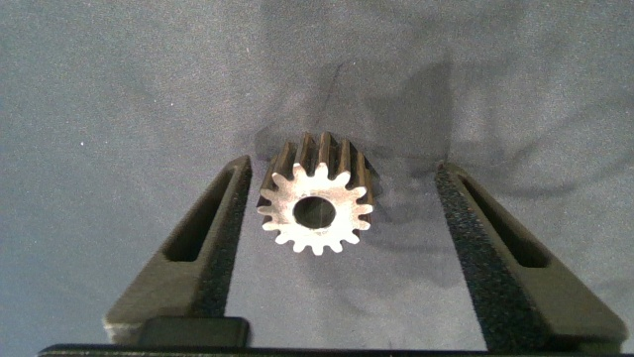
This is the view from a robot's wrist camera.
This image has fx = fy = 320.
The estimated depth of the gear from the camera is 121 mm.
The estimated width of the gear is 37 mm.
